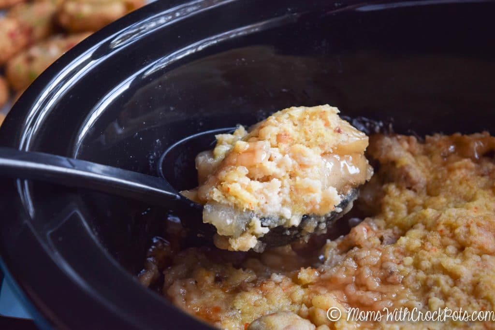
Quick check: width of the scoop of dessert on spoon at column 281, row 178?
2 in wide.
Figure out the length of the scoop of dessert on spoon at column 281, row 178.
Somewhere around 3 in.
